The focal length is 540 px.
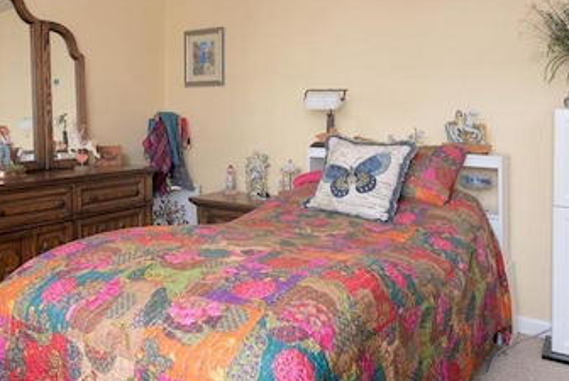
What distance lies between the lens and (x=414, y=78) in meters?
3.31

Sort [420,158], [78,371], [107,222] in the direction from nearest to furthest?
1. [78,371]
2. [420,158]
3. [107,222]

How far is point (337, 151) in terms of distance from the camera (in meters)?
2.81

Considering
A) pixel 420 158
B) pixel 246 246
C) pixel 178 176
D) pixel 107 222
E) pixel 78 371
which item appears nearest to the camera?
pixel 78 371

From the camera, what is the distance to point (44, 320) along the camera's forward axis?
145 centimetres

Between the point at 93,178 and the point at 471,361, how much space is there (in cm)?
234

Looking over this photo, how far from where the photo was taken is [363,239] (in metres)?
2.10

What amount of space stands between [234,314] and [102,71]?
311 centimetres

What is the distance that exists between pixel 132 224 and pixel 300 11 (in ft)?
6.15

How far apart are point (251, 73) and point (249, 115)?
1.04 ft

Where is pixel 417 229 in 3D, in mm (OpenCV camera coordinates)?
(561, 161, 2283)

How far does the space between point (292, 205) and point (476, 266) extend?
0.92 meters

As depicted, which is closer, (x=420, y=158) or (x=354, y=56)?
(x=420, y=158)

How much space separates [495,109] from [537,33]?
462 millimetres

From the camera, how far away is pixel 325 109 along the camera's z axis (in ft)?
11.1

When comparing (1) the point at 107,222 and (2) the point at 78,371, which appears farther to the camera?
(1) the point at 107,222

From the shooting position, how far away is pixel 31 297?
4.98 ft

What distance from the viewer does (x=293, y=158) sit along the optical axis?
384 centimetres

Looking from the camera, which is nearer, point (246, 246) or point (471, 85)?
point (246, 246)

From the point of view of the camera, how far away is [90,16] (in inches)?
149

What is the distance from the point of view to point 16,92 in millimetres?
3329

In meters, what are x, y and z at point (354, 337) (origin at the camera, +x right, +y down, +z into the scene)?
(0.17, 0.36, 1.32)

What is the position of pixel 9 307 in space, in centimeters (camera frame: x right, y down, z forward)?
(-78, 33, 154)
